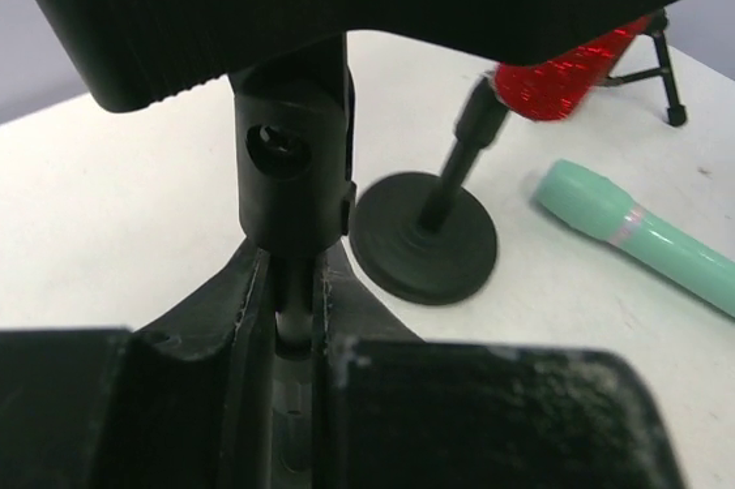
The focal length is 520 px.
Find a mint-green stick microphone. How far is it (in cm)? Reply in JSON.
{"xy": [585, 201], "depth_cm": 37.7}
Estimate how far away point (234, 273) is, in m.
0.106
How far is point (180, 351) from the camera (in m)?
0.041
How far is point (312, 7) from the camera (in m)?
0.065
